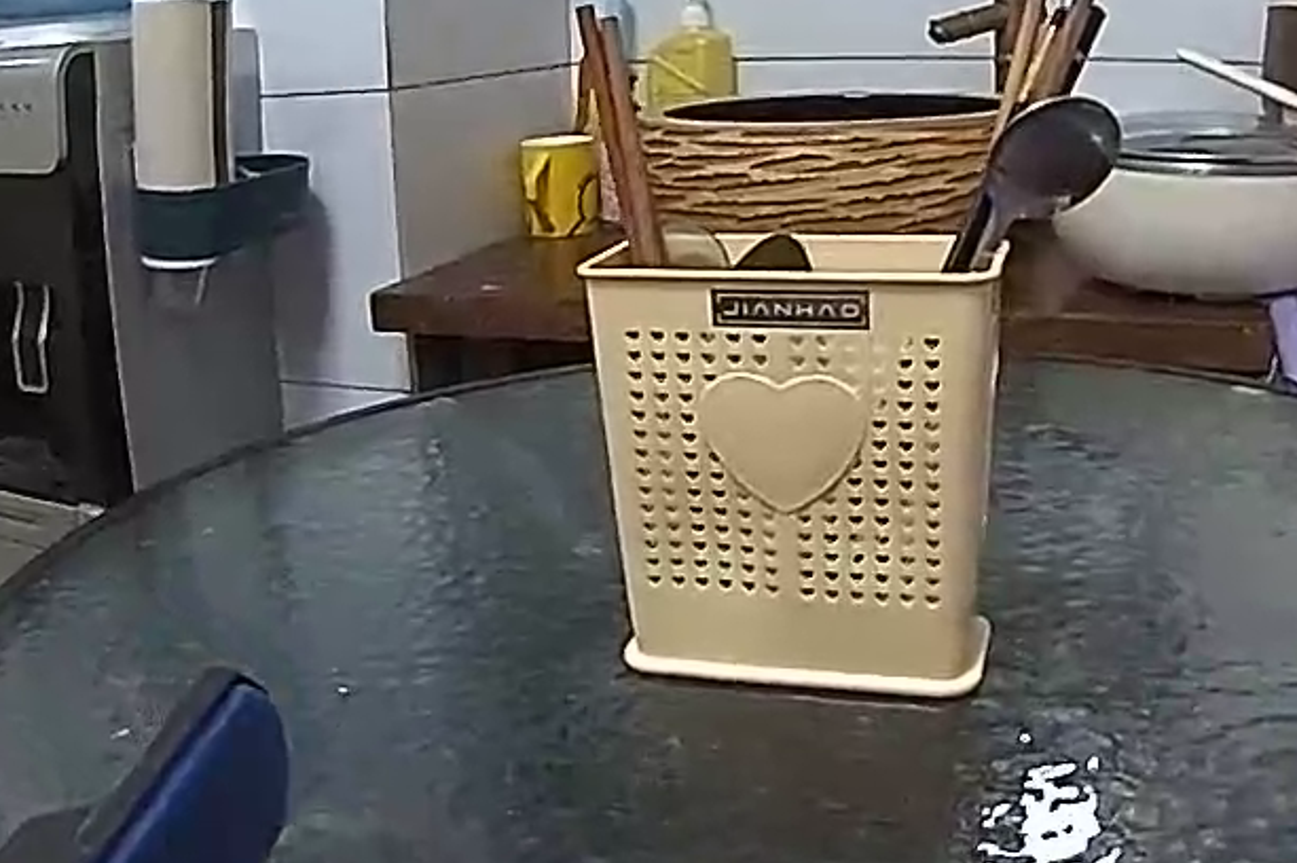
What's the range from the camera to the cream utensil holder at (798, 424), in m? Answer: 0.442 m.
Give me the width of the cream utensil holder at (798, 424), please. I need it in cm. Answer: 13.5 cm.
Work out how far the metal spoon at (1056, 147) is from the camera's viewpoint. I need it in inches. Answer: 17.6 in.
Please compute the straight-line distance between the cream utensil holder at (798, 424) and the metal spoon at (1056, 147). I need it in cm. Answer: 13.1 cm.
